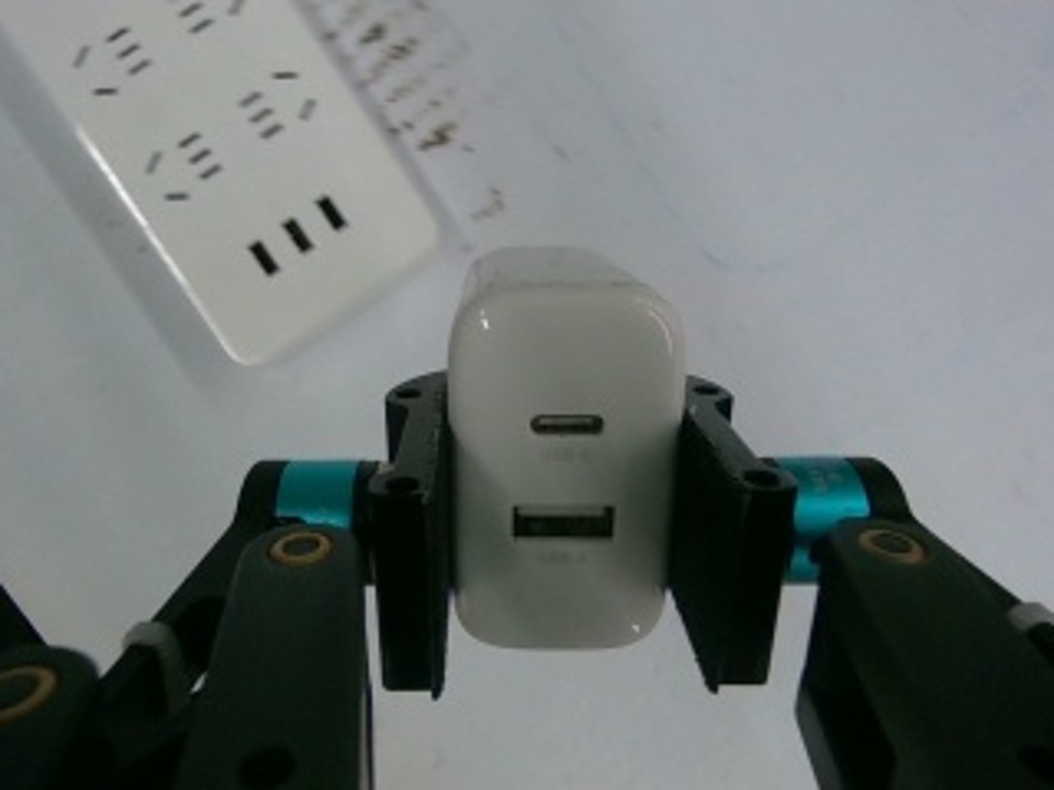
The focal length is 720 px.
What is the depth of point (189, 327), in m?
0.274
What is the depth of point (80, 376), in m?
0.274
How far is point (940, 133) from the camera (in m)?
0.283
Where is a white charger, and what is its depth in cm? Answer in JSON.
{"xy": [568, 367], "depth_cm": 9.1}
